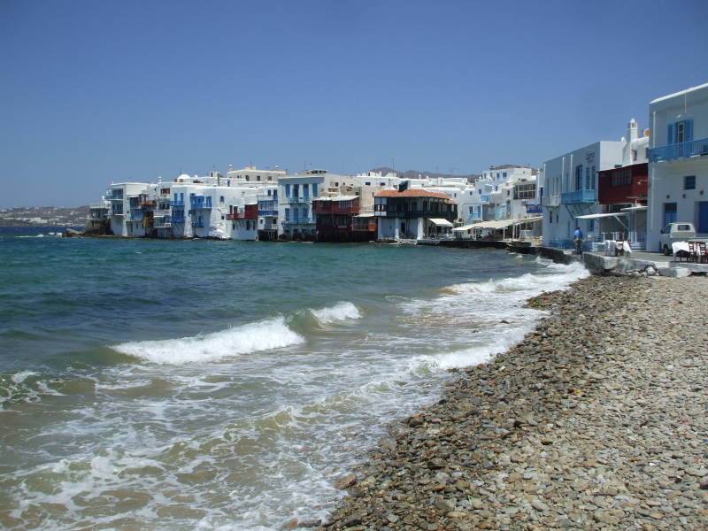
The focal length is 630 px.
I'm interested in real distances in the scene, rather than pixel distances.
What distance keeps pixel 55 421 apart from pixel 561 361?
807cm

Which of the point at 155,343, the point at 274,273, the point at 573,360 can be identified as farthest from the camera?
the point at 274,273

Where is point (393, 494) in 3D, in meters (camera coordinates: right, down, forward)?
(0.39, 2.26, 6.18)

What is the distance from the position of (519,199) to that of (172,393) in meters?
61.1

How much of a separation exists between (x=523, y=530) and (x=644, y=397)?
12.2ft

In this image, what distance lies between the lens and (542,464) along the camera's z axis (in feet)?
20.6

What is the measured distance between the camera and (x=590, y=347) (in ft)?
37.8

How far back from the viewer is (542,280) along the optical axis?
28531 millimetres

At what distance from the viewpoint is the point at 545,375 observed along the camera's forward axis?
9812mm

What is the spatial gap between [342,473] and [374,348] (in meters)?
6.93

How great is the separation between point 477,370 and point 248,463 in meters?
5.07

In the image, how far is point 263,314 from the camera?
63.2 feet

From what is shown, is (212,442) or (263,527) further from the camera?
(212,442)

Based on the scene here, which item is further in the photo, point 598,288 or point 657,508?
point 598,288

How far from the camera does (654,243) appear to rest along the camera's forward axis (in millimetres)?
28859

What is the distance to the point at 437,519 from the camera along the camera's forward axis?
5.45 meters

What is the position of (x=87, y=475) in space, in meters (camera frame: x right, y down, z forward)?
(-3.04, 2.40, 7.13)

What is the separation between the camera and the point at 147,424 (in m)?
8.85

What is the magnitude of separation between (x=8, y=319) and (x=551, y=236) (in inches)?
1565

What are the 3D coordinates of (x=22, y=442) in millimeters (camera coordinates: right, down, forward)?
(-4318, 2312, 8156)

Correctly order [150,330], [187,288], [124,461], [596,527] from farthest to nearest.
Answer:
[187,288] > [150,330] > [124,461] > [596,527]

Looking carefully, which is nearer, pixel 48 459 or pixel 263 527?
pixel 263 527

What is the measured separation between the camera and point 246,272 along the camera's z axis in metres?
36.2
